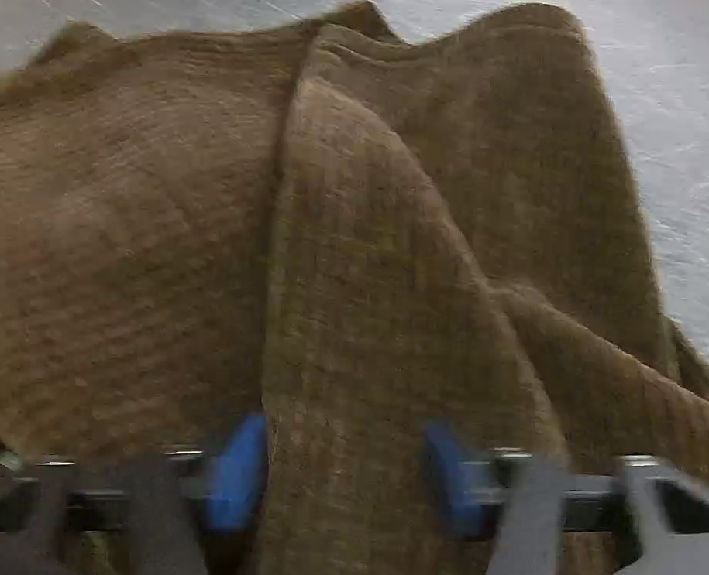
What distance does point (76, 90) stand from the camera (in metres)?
0.204

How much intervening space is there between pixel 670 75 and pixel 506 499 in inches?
17.69

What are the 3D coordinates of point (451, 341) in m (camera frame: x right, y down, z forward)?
(0.025, 0.014, 0.149)

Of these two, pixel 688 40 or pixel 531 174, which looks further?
pixel 688 40

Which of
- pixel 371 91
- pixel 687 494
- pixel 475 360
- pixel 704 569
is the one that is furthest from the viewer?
pixel 371 91

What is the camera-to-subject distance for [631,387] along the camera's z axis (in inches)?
5.85

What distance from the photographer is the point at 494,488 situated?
8.8cm

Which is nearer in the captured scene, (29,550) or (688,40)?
(29,550)

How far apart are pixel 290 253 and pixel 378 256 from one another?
24 mm

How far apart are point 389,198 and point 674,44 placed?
0.449 meters

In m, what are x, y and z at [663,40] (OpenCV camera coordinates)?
(0.287, -0.227, 0.444)

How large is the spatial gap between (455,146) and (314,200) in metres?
0.100

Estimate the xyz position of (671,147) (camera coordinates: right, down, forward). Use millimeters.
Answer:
(212, -93, 336)

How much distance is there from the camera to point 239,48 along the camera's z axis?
23.2cm

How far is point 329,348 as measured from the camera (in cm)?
14.8

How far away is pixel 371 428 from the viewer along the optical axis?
5.55 inches

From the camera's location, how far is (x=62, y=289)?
146mm

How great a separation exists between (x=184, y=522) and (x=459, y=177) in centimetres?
19.0

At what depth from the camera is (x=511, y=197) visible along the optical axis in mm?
229

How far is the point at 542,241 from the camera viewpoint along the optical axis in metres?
0.221

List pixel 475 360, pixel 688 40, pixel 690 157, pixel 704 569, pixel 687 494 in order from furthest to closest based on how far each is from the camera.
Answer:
pixel 688 40
pixel 690 157
pixel 475 360
pixel 687 494
pixel 704 569

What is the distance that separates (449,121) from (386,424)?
148 mm

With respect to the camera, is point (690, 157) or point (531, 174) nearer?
point (531, 174)
